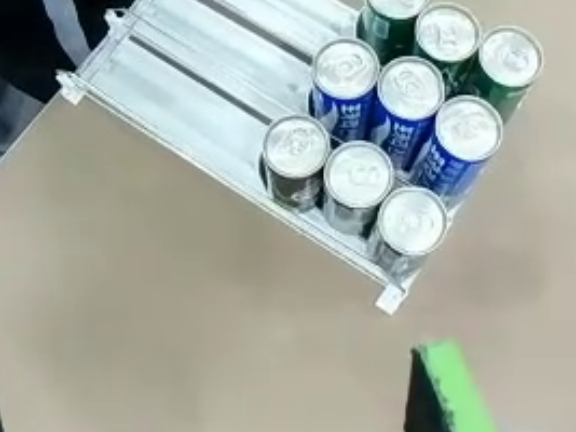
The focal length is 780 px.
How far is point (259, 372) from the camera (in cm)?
65.0
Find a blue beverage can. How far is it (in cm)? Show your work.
Position in the image: (408, 83)
Endpoints: (376, 101), (430, 123)
Size in pixels = sqrt((430 - 376)**2 + (123 - 101)**2) = 58 px
Actual size ~ 4.4 cm
Distance from the camera = focal length * actual size / size in pixels = 780 * 4.4 / 58 = 59.2 cm
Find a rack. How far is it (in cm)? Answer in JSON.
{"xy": [203, 63], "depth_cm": 74.9}
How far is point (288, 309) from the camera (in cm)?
66.5
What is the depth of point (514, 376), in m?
0.618
